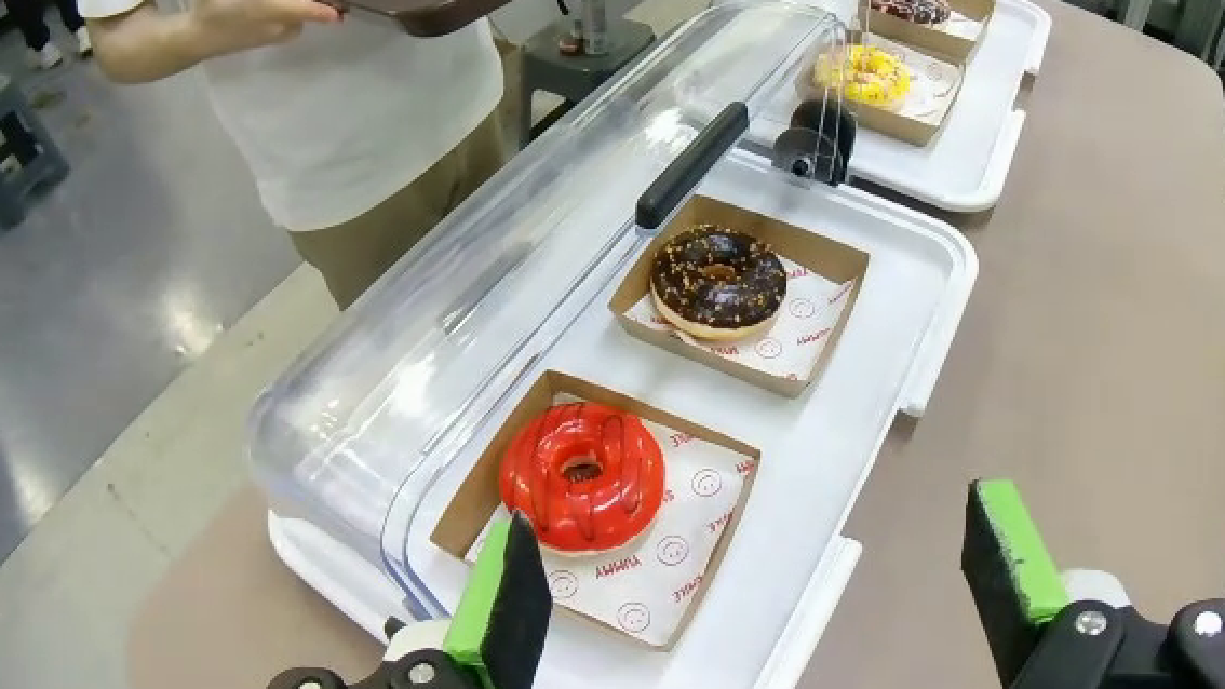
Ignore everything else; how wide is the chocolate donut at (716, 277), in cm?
9.1 cm
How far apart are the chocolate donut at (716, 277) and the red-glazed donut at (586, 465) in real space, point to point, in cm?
16.1 cm
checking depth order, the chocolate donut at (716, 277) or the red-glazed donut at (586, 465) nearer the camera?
The red-glazed donut
